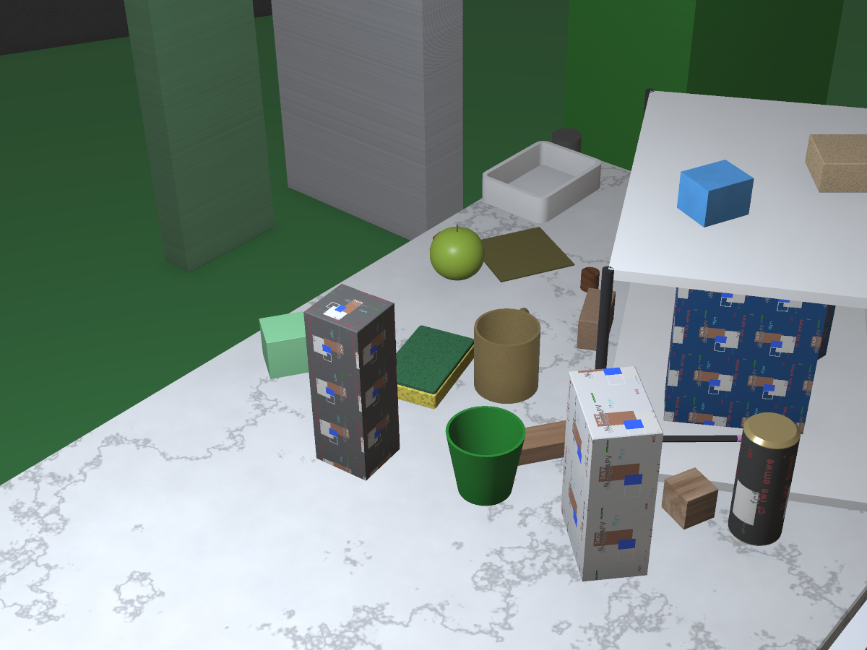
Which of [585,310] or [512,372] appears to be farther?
[585,310]

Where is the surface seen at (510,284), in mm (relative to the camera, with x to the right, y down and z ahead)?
(101, -54, 1659)

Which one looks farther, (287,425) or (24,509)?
(287,425)

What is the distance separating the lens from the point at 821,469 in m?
1.333

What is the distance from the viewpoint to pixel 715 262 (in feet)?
3.980

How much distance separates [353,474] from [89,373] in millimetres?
1354

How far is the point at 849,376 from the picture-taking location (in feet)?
4.806

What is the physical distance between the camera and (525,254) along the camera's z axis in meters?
1.716

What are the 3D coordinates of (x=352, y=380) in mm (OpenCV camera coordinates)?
(-82, 56, 1275)

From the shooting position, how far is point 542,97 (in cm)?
361.9

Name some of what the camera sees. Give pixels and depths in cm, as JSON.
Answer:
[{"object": "block", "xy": [714, 193], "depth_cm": 125.0}, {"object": "cup", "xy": [485, 438], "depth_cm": 133.8}]

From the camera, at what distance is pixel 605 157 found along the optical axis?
2.754 metres

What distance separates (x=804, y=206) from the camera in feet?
4.267

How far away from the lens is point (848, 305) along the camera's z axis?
1.167 meters

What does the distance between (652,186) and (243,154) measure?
1670mm

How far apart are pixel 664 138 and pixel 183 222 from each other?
5.190 ft

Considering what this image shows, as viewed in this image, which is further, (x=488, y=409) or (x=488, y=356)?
(x=488, y=356)

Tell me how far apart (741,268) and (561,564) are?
336mm
